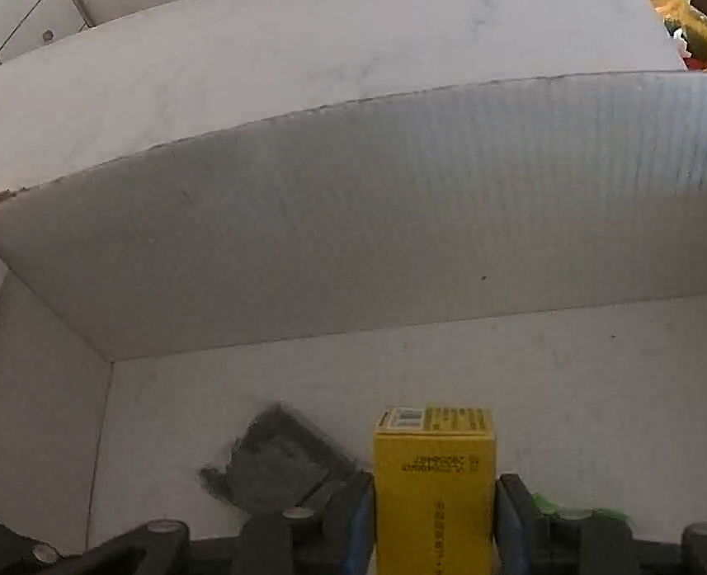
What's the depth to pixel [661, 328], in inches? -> Its depth is about 8.3 inches.
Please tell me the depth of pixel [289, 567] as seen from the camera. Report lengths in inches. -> 3.0 inches or so.
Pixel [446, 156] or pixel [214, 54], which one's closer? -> That would be pixel [446, 156].
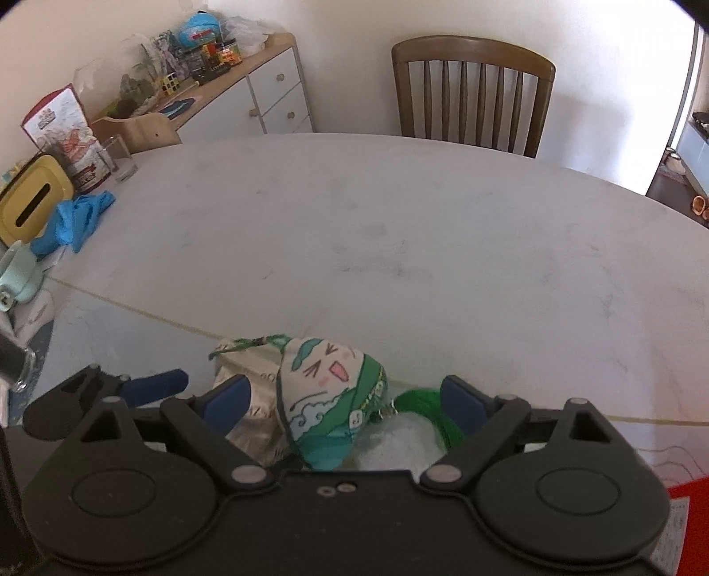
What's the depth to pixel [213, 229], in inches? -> Its depth is about 13.0 inches.
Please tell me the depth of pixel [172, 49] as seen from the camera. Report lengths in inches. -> 26.2 inches or so.
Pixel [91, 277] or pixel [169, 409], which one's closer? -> That would be pixel [169, 409].
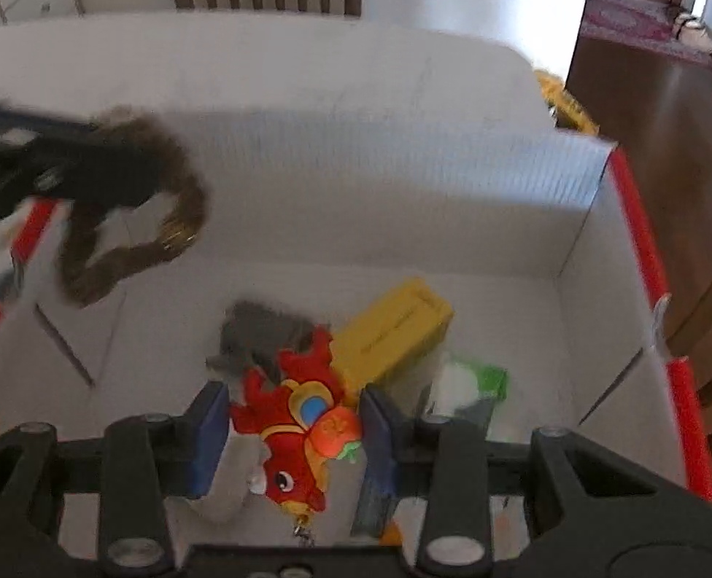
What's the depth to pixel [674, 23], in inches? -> Its depth is about 86.6 inches.
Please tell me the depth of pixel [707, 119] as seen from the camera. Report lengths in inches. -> 69.9 inches or so.
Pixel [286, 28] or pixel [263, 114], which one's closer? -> That would be pixel [263, 114].
